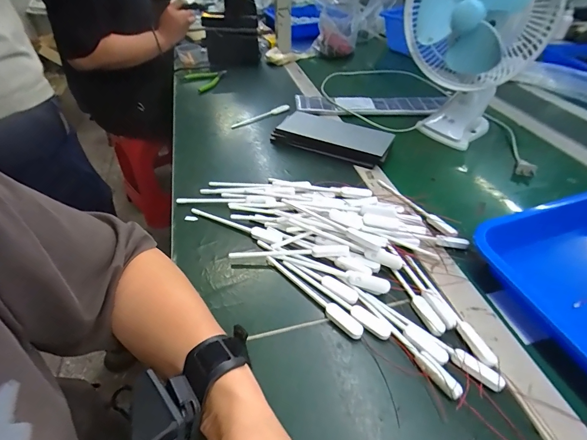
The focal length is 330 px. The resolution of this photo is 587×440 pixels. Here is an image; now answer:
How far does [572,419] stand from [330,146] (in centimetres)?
44.5

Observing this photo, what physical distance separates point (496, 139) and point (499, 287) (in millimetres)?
373

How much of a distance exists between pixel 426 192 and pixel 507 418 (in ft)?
1.17

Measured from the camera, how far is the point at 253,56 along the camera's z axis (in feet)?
2.90

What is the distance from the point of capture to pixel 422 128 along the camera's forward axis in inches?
24.98

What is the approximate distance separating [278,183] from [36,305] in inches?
12.91

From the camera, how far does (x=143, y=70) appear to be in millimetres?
1037

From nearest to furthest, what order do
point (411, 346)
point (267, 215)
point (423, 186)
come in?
point (411, 346) < point (267, 215) < point (423, 186)

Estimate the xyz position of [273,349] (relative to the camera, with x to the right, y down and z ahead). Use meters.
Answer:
(-0.019, 0.126, 0.319)

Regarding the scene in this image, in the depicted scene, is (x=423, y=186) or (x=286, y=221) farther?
(x=423, y=186)

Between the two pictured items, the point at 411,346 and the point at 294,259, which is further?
the point at 294,259

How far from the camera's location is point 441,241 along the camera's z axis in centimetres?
41.6

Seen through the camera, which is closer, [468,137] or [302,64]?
[468,137]

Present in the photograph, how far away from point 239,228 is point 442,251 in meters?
0.26

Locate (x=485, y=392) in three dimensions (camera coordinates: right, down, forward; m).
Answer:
(0.173, 0.155, 0.294)

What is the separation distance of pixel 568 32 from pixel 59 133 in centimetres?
159.2

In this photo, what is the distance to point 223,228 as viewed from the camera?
1.475ft

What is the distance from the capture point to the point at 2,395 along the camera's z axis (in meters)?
0.19

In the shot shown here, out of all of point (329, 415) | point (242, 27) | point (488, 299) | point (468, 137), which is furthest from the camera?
point (242, 27)

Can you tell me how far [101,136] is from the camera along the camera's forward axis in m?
1.83

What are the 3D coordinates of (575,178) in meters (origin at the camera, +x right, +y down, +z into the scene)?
(0.460, -0.067, 0.533)

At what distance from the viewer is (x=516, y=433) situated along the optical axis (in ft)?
0.89

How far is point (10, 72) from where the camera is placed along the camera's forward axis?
519mm
